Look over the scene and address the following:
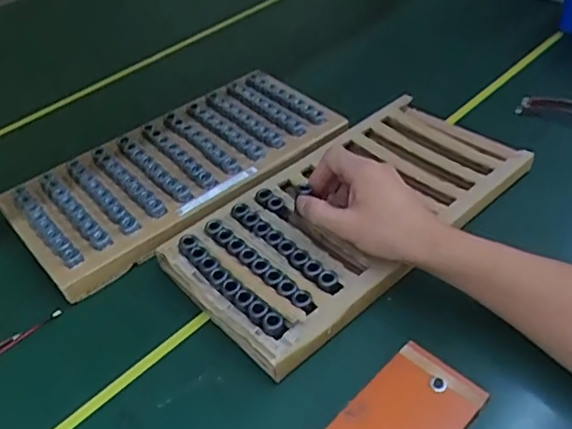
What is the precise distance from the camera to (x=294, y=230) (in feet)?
1.758

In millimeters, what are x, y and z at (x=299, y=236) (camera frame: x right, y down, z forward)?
(12, 20, 529)

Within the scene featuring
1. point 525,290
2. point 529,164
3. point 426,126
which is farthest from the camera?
point 426,126

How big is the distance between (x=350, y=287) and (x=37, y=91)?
1.064 metres

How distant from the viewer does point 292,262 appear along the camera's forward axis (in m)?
0.510

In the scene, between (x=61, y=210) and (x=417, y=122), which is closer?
(x=61, y=210)

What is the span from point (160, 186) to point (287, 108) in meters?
0.189

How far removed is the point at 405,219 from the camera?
0.475 meters

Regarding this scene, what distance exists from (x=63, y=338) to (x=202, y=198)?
0.186 meters

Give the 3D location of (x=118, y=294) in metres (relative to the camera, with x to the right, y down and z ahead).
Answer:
(-0.159, 0.076, 0.543)

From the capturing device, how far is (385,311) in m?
0.485

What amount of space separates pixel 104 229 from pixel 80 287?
0.065m

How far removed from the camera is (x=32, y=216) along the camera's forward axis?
0.582 metres

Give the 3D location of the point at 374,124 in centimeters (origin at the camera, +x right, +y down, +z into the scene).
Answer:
(10.2, -10.4, 65.7)

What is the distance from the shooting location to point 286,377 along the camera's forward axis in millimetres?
456

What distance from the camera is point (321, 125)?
665 mm

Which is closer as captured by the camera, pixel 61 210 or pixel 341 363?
pixel 341 363

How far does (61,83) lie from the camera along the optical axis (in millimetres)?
1276

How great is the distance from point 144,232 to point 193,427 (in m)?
0.204

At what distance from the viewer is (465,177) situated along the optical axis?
1.931ft

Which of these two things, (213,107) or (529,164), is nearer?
(529,164)

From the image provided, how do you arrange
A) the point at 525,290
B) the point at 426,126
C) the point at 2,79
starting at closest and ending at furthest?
the point at 525,290 < the point at 426,126 < the point at 2,79

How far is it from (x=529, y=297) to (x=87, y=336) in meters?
0.376
